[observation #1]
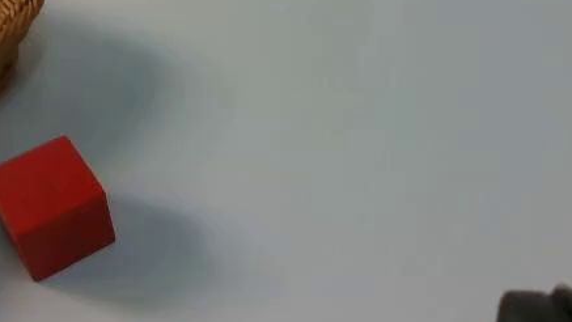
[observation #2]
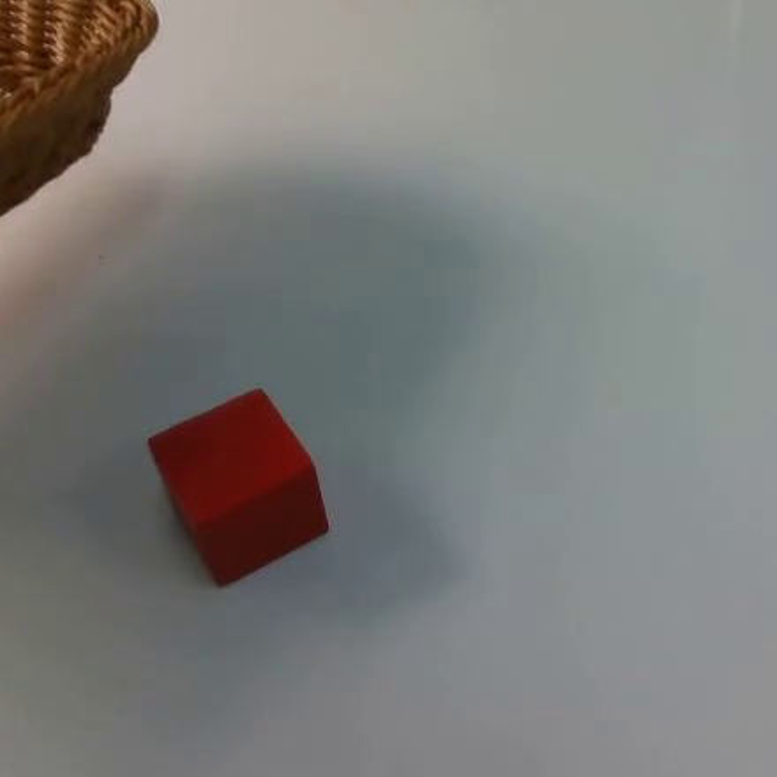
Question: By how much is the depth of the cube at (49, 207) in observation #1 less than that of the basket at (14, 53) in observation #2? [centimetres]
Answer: 6.9 centimetres.

